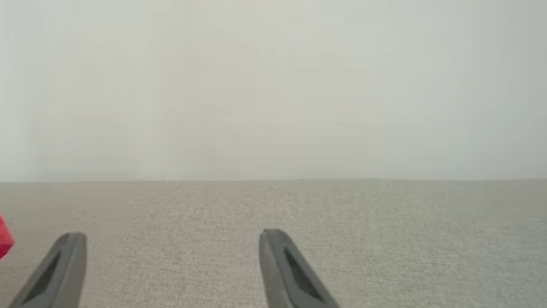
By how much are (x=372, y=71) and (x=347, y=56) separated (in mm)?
36

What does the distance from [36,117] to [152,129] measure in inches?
7.56

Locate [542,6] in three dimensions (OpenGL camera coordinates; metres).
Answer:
(0.289, 0.157, -0.564)

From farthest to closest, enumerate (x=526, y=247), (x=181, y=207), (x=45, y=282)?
(x=181, y=207) > (x=526, y=247) > (x=45, y=282)

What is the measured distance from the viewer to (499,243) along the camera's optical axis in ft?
1.113

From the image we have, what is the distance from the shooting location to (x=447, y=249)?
33.0 centimetres

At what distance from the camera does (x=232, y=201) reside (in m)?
0.410

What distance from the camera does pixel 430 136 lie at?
2.026ft

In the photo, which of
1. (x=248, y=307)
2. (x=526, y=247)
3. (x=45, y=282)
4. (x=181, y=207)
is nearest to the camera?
(x=45, y=282)

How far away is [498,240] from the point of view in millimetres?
344

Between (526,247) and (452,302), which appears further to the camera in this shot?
(526,247)

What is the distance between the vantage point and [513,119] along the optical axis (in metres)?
0.605

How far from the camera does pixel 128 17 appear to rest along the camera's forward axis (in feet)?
1.924

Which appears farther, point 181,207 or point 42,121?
point 42,121

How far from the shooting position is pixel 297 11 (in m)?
0.577

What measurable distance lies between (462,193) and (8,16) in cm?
61.4

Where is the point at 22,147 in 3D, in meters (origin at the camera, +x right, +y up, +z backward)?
(-0.409, 0.018, -0.660)

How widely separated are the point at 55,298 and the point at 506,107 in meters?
0.617

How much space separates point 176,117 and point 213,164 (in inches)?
3.42

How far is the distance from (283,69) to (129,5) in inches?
8.59

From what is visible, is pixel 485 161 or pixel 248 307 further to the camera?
pixel 485 161

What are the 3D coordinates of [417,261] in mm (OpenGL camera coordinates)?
(99, -75, -314)

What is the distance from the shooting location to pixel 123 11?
0.584 m
